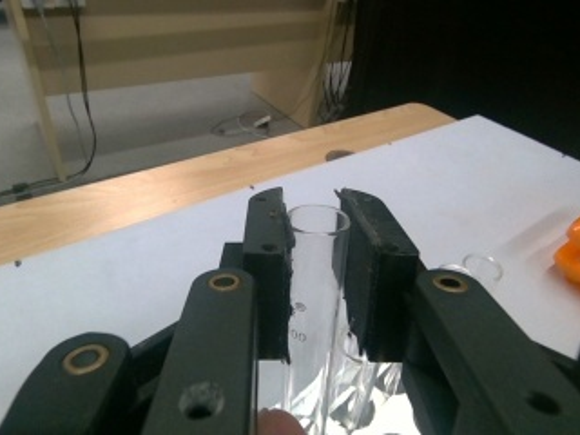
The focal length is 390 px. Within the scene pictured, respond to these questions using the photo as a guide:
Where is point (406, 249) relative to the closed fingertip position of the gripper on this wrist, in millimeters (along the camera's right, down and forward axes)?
(20, 5, -29)

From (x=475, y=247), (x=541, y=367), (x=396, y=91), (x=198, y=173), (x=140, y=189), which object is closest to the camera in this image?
(x=541, y=367)

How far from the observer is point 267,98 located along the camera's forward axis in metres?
2.17

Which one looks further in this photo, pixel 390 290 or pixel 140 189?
pixel 140 189

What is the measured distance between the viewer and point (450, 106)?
1.31m

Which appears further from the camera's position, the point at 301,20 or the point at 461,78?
the point at 301,20

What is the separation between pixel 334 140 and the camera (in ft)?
1.69

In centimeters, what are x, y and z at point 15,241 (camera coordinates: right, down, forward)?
(-22.5, 2.0, 31.0)

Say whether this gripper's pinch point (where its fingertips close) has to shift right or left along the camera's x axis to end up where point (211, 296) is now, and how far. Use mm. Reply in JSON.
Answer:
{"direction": "left", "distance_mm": 19}

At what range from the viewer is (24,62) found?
47.30 inches

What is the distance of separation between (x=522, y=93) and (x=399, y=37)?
42.6 cm

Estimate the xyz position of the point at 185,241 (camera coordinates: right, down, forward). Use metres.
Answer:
(-0.082, 0.019, 0.307)

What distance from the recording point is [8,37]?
2.70m

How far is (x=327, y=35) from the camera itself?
1.69m

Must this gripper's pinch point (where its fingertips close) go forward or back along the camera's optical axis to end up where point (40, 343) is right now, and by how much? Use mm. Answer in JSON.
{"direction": "forward", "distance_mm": 113}

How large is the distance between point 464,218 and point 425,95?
3.772 ft

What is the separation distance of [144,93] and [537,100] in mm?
1810

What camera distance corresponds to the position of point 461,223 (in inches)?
14.65

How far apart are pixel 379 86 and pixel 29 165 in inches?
53.92

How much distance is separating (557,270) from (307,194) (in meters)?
0.22

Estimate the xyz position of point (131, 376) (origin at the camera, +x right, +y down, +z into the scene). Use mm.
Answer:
(-25, 25, 60)

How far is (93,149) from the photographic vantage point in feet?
5.12

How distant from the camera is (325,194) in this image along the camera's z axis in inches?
15.00

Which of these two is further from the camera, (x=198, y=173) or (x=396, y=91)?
(x=396, y=91)

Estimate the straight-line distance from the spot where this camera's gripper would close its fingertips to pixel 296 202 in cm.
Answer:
25.6

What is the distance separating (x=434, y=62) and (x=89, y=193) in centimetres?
127.3

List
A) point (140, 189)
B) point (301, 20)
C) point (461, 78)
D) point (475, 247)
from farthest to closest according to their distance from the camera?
1. point (301, 20)
2. point (461, 78)
3. point (140, 189)
4. point (475, 247)
